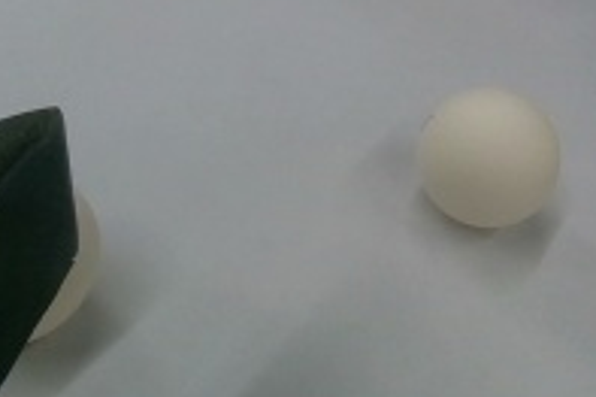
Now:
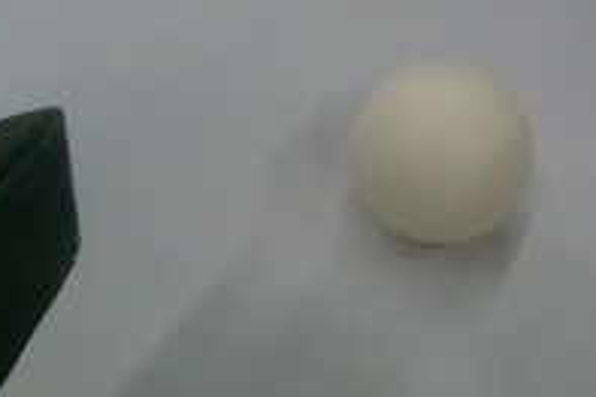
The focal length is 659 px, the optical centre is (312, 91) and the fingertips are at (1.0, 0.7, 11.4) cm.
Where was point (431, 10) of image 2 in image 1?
[475, 62]
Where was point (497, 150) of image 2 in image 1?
[534, 150]
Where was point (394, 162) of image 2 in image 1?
[455, 158]
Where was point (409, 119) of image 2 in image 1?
[467, 126]
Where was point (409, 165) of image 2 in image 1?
[467, 160]
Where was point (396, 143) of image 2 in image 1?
[457, 144]
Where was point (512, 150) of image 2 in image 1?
[547, 154]
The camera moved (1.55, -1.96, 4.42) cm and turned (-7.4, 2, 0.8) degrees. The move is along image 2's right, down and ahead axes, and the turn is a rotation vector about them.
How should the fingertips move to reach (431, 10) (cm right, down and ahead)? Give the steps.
Same point in image 1: (475, 62)
Lens distortion: small
With the camera's turn undone = (475, 62) rotated by (7.4, -2, -0.8) degrees = (452, -26)
Parallax in y = -26 - 10 = -36 px
Pixels from centre = -26 - 91 = -117 px
Depth = (focal length * move down - pixels from centre * move ahead) / parallax = (659 * (-1.96) - (-117) * 4.42) / (-36) = (-1291.64 - (-517.14)) / (-36) = -774.5 / (-36) = 21.5 cm
Right of the camera = (x - centre x) * depth / focal length = (431 - 312) * 21.5 / 659 = 3.9 cm
Down from the camera = (y - centre y) * depth / focal length = (10 - 91) * 21.5 / 659 = -2.6 cm
From the fingertips = (right, down, depth) - fingertips = (3.9, -2.6, 21.5) - (1.0, 0.7, 11.4) = (2.9, -3.3, 10.1) cm
If I closed now, would that point be between the fingertips? no
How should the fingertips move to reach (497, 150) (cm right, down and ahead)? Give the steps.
Same point in image 1: (534, 150)
Lens distortion: small
With the camera's turn undone = (534, 150) rotated by (7.4, -2, -0.8) degrees = (508, 62)
Parallax in y = 62 - 150 = -88 px
Pixels from centre = 62 - 91 = -29 px
Depth = (focal length * move down - pixels from centre * move ahead) / parallax = (659 * (-1.96) - (-29) * 4.42) / (-88) = (-1291.64 - (-128.18)) / (-88) = -1163.46 / (-88) = 13.2 cm
Right of the camera = (x - centre x) * depth / focal length = (497 - 312) * 13.2 / 659 = 3.7 cm
Down from the camera = (y - centre y) * depth / focal length = (150 - 91) * 13.2 / 659 = 1.2 cm
From the fingertips = (right, down, depth) - fingertips = (3.7, 1.2, 13.2) - (1.0, 0.7, 11.4) = (2.7, 0.5, 1.8) cm
If I closed now, would that point be between the fingertips? no
